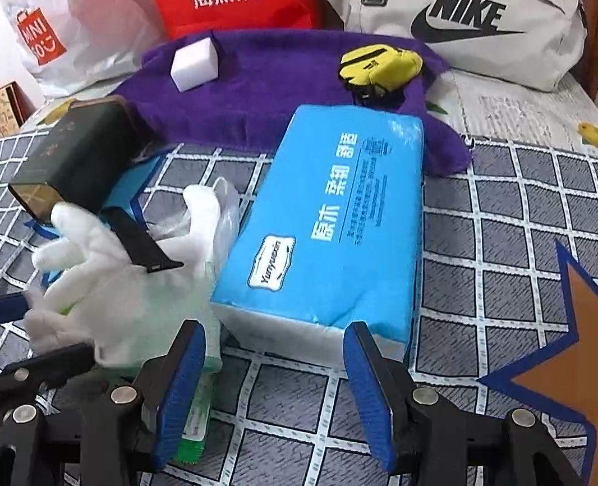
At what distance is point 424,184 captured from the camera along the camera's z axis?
0.243 meters

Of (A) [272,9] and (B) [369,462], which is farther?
(A) [272,9]

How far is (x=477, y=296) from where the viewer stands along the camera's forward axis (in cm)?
18.8

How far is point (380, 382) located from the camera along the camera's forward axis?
0.086 meters

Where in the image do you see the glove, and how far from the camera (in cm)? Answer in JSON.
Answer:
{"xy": [110, 269], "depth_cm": 17.6}

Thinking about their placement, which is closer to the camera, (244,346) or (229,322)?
(229,322)

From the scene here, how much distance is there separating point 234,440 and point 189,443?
0.025 metres

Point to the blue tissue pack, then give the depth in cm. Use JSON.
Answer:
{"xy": [340, 219], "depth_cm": 16.0}

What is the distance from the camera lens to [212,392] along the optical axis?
17.0 centimetres

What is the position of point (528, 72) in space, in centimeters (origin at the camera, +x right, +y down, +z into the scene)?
(28.5, -20.6, 31.6)

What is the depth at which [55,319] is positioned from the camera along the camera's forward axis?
15.2 centimetres

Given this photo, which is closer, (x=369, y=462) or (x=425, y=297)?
(x=369, y=462)

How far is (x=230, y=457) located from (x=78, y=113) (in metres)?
0.318

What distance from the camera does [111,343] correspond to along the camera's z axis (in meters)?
0.157

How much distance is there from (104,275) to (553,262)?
0.291m

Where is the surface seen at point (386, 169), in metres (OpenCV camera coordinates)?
(0.046, -0.038, 0.176)

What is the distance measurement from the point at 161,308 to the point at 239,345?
4.8 cm

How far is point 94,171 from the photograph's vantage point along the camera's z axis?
0.254m

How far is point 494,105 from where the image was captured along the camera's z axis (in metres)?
0.307
